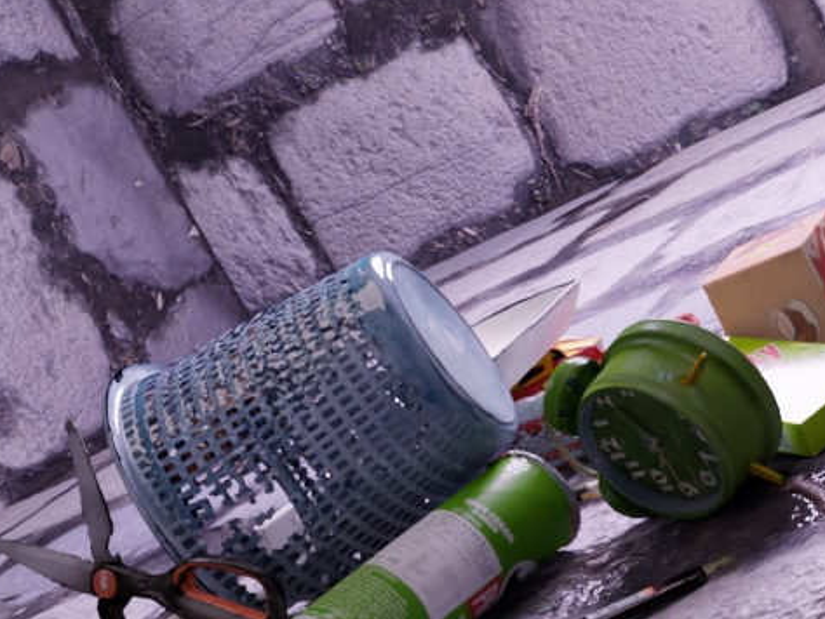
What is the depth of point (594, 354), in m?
1.136
